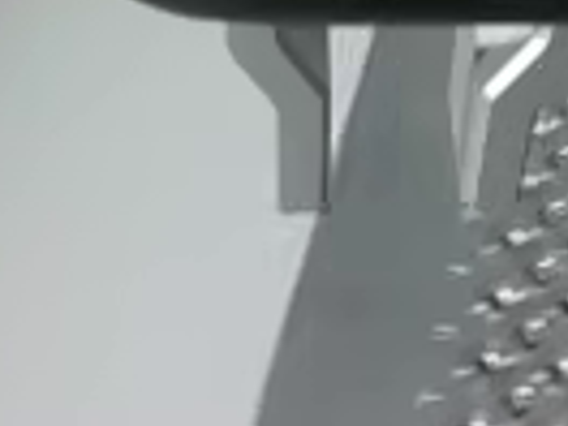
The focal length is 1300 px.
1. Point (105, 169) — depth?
1458 millimetres
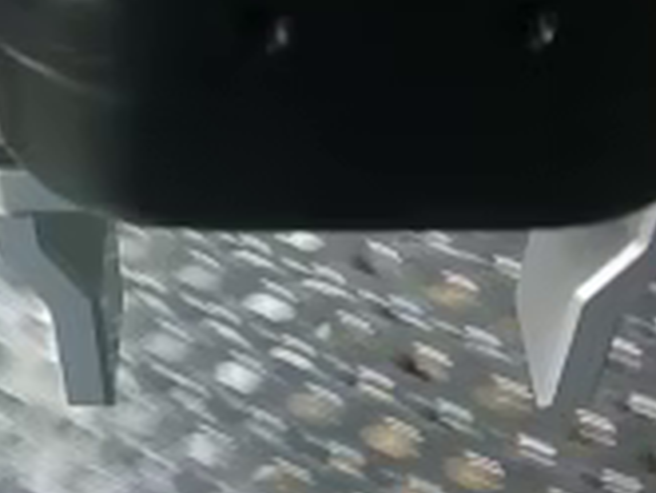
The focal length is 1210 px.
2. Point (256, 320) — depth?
299 millimetres
